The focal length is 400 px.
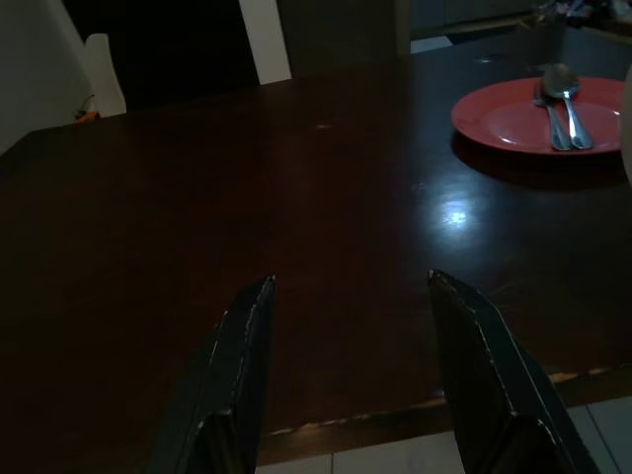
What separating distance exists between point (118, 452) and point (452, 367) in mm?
213

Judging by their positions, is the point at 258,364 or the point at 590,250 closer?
the point at 258,364

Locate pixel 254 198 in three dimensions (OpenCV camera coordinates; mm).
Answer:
(-69, -38, 421)

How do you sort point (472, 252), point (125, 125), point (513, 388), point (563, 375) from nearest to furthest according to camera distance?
point (513, 388) → point (563, 375) → point (472, 252) → point (125, 125)

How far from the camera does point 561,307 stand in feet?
0.81

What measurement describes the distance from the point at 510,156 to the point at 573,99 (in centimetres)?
14.8

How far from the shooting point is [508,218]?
319 mm

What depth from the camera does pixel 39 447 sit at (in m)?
0.24

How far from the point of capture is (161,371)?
260mm

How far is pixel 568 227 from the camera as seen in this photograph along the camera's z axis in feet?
0.97

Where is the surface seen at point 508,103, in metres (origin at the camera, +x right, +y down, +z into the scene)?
(0.228, -0.161, 0.495)

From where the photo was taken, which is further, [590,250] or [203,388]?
[590,250]

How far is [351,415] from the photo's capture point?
0.21m

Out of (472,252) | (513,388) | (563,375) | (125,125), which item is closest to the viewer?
(513,388)

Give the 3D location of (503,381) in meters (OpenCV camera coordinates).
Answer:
(0.031, 0.025, 0.069)

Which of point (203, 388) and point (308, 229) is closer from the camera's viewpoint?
point (203, 388)

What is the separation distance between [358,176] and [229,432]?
0.37 meters

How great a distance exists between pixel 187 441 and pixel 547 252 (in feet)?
0.93

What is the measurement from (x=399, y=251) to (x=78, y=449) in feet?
0.79

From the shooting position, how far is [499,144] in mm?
396

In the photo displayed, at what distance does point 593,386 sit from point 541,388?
19.5 centimetres

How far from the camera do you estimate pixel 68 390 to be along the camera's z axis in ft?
0.87

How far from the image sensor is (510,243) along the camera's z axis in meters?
0.30
